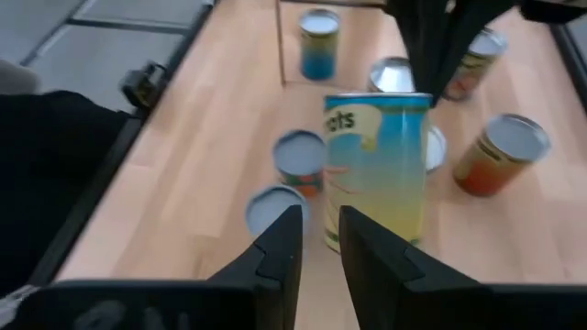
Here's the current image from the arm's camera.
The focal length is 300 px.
Input: Which object has the greater depth, pixel (71,46) or the orange-sided can at (509,150)? Reply in plain English.
Output: Of pixel (71,46) and the orange-sided can at (509,150), the one farther from the camera is pixel (71,46).
Input: Which object has the greater depth, pixel (333,191) or pixel (65,16)? Reply in plain English.
Output: Of pixel (333,191) and pixel (65,16), the one farther from the camera is pixel (65,16).
Input: Which object has the greater depth, pixel (514,201) or pixel (226,111)? Reply in plain English.
Output: Of pixel (514,201) and pixel (226,111), the one farther from the camera is pixel (226,111).
